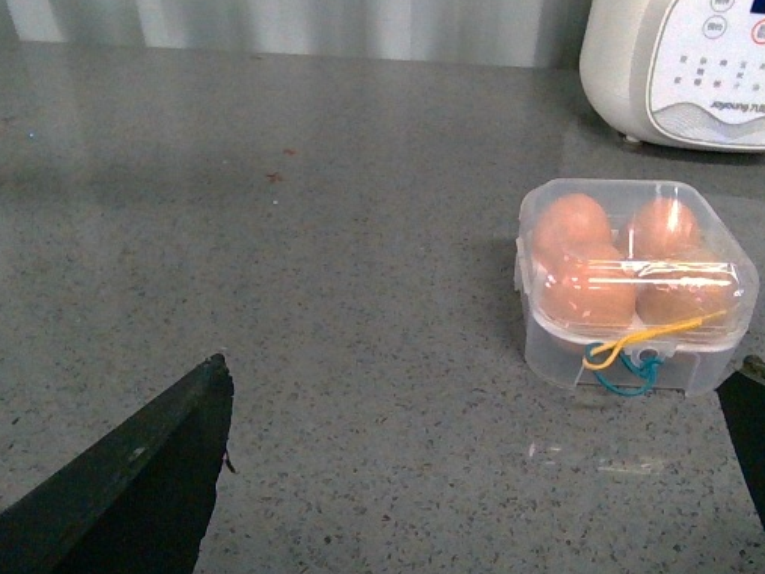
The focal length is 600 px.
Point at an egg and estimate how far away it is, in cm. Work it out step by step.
Position in the image: (590, 290)
Opposite edges: (542, 290), (633, 283)
Apparent size = sqrt((633 - 542)^2 + (290 - 283)^2) = 91 px
Actual size ≈ 3.8 cm
Depth = focal length * actual size / apparent size = 600 * 3.8 / 91 = 25.1 cm
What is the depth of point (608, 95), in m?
0.519
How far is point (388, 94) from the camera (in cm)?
62.7
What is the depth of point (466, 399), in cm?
26.7
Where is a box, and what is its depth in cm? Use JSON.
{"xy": [620, 260], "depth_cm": 25.9}
